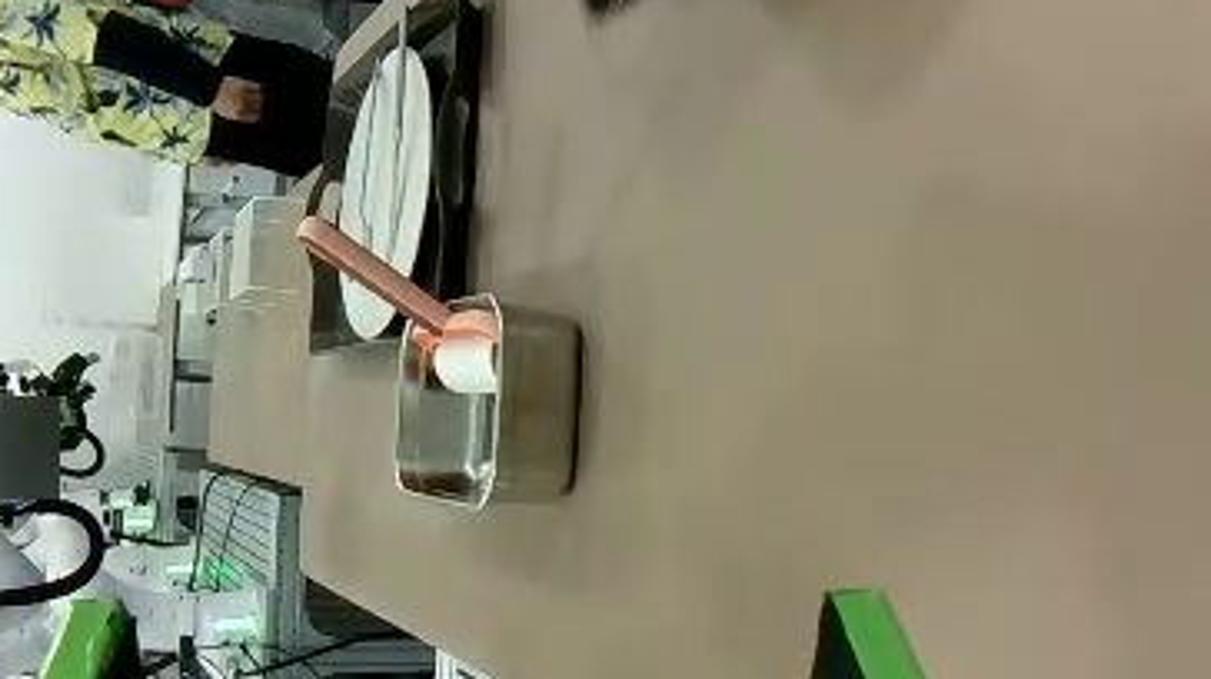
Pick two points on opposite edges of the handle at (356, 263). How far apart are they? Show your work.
Physical span ~ 10.8 cm
Endpoints: (300, 222), (443, 325)
Span in pixels = sqrt((443 - 300)**2 + (325 - 222)**2) = 176 px
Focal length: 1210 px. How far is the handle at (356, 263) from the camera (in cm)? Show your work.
Depth = focal length * physical span / span in pixels = 1210 * 10.8 / 176 = 74.2 cm
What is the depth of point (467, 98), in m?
0.917
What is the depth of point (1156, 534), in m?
0.330
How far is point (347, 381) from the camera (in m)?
1.174
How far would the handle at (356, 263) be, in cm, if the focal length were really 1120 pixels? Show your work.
Depth = focal length * physical span / span in pixels = 1120 * 10.8 / 176 = 68.7 cm
